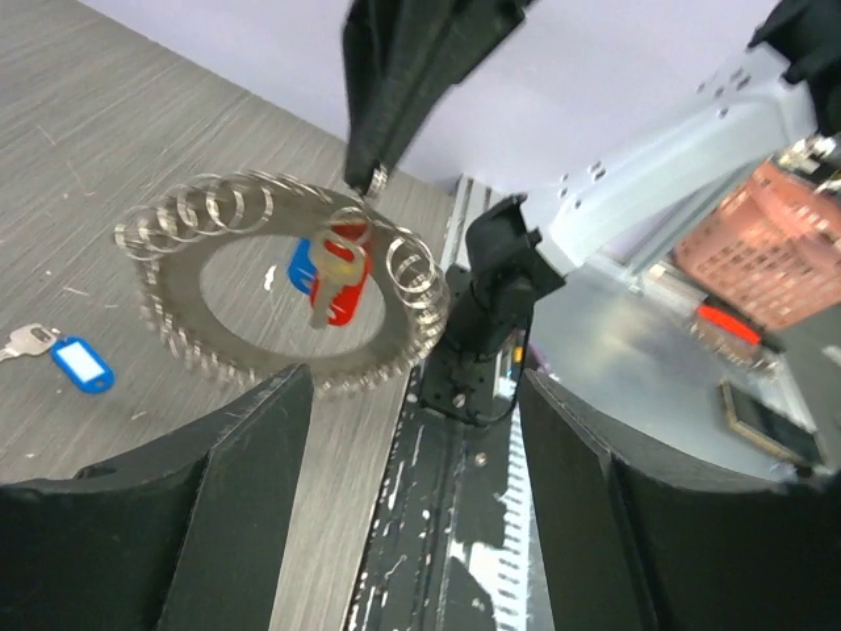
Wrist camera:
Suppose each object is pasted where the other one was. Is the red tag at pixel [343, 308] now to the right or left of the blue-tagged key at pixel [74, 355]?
left
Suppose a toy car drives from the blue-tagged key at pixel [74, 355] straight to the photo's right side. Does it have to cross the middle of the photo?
yes
